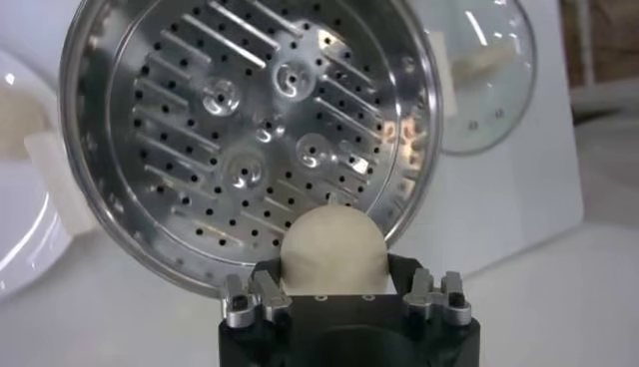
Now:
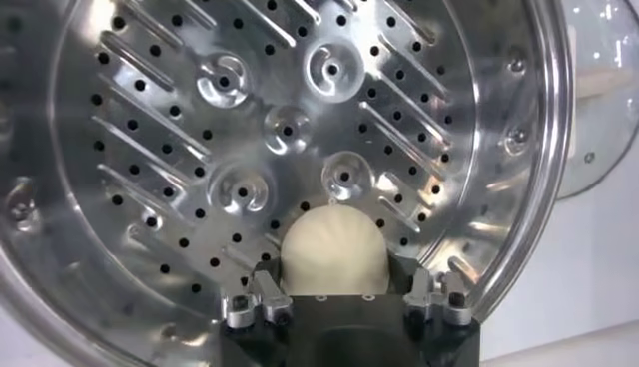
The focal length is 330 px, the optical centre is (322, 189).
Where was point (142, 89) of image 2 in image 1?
[166, 111]
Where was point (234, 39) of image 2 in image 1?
[223, 68]
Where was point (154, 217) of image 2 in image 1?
[187, 197]
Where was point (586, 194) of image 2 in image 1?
[504, 142]
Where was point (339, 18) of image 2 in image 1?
[292, 44]
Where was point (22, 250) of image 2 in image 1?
[122, 220]
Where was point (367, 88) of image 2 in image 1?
[318, 87]
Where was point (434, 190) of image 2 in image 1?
[375, 151]
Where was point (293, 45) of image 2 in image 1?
[263, 66]
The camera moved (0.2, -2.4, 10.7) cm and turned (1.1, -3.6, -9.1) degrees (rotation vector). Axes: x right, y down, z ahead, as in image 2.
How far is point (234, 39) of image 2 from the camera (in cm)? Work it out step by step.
Match in image 1: (223, 68)
Lens distortion: small
With the camera's turn undone = (223, 68) rotated by (-1.1, 3.6, 9.1) degrees = (265, 65)
Shift in x = 265 - 234 = 31 px
Pixels from centre = 265 - 322 = -57 px
Depth = (focal length * move right - pixels from centre * move ahead) / shift = (330 * 0.2 - (-57) * 10.7) / 31 = (66 - (-609.9)) / 31 = 675.9 / 31 = 21.8 cm
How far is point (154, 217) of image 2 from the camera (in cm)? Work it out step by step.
Match in image 1: (187, 197)
Lens distortion: small
With the camera's turn undone = (187, 197) rotated by (-1.1, 3.6, 9.1) degrees = (210, 184)
Shift in x = 210 - 154 = 56 px
Pixels from centre = 210 - 322 = -112 px
Depth = (focal length * move right - pixels from centre * move ahead) / shift = (330 * 0.2 - (-112) * 10.7) / 56 = (66 - (-1198.4)) / 56 = 1264.4 / 56 = 22.6 cm
